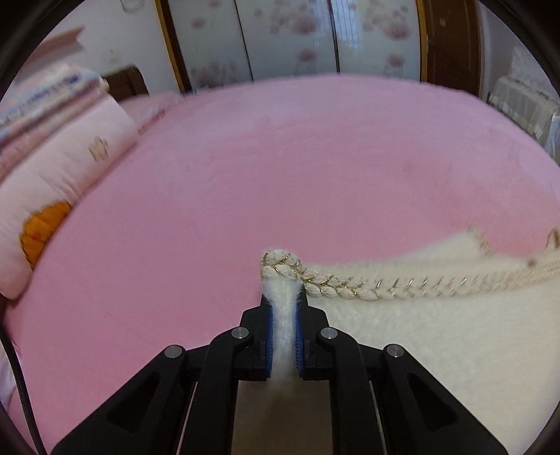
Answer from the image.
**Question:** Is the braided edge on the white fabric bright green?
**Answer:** No, the braided edge is cream, not bright green.

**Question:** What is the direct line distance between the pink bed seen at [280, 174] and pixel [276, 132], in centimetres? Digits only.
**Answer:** 13.4

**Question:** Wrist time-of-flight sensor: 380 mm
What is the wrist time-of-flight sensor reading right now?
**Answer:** The wrist time-of-flight sensor reads 380 mm.

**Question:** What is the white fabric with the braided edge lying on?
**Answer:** The white fabric is lying on the pink surface.

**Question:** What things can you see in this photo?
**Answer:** I can see a pink bed-like surface, white fabric with a braided edge, patterned pillows or cushions, a wardrobe-like panel at the back and a black gripper.

